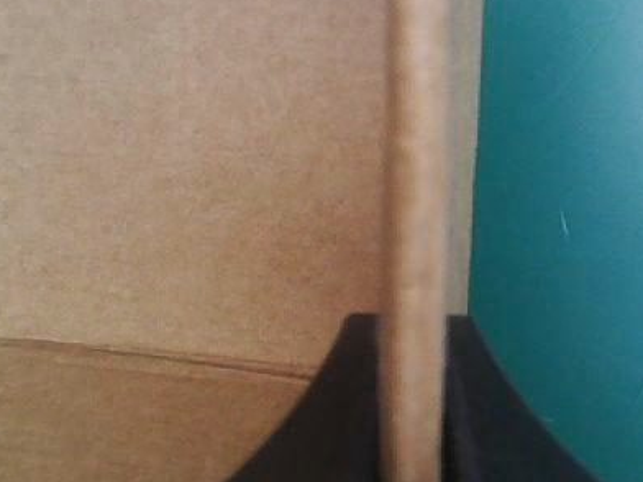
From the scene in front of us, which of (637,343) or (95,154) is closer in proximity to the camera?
(95,154)

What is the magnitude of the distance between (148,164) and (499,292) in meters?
0.147

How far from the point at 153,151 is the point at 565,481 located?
122 mm

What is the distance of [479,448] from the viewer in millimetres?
84

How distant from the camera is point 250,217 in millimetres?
175

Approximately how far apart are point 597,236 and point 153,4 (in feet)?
0.551

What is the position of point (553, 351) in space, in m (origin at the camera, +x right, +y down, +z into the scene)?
(0.079, 0.038, 0.274)

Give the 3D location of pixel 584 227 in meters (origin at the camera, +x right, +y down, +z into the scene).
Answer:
(0.089, -0.004, 0.268)

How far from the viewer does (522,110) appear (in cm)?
27.4

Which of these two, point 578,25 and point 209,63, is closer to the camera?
point 209,63

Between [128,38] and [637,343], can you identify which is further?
[637,343]

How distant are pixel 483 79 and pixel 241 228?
0.450 feet

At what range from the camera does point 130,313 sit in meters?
0.187

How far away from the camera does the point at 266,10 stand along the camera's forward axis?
16.2 centimetres

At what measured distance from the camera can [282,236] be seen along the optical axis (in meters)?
0.174

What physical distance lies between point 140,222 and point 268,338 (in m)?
0.037

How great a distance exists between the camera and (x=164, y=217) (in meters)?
0.180

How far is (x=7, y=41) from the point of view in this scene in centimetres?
17.7

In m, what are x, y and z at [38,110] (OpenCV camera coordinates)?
(-0.060, -0.028, 0.180)

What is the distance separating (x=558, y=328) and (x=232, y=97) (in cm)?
15.5

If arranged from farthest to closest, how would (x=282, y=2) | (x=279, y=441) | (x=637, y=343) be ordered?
(x=637, y=343)
(x=282, y=2)
(x=279, y=441)

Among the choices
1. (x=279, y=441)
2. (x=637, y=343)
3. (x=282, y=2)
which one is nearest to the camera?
(x=279, y=441)

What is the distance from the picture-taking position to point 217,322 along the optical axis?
183mm
